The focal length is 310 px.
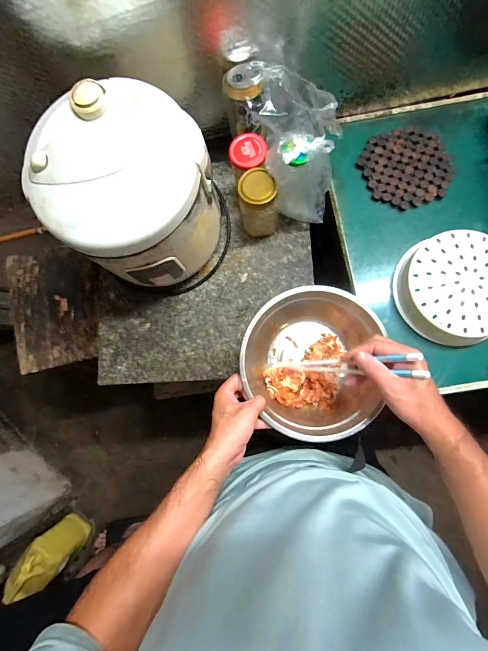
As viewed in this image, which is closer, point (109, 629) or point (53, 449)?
point (109, 629)

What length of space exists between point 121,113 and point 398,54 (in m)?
0.51

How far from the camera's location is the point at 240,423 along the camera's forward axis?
40.1 cm

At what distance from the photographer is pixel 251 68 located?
1.683 feet

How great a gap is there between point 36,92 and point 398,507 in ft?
2.72

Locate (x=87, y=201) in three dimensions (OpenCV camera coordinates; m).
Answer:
(-0.215, -0.170, 0.428)

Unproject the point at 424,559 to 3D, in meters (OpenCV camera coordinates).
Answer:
(0.190, 0.246, 0.314)

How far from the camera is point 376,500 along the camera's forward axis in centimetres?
34.9

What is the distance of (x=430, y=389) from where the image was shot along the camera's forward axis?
33.9cm

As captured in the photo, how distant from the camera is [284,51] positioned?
522 millimetres

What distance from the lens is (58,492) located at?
126.5 centimetres

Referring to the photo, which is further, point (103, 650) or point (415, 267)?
point (415, 267)

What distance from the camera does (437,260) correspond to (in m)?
0.53

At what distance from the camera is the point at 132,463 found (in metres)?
1.48

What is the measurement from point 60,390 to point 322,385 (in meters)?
1.40

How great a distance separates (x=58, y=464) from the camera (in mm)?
1362

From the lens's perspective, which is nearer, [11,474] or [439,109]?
[439,109]

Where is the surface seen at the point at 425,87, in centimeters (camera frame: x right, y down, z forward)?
(38.0, -49.8, 63.7)

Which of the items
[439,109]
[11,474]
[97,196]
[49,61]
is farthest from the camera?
[11,474]

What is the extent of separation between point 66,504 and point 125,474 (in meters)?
0.25

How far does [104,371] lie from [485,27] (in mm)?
959

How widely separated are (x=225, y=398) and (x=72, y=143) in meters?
0.41

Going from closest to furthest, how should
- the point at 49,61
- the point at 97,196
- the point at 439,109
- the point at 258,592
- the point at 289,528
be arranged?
the point at 258,592
the point at 289,528
the point at 97,196
the point at 49,61
the point at 439,109
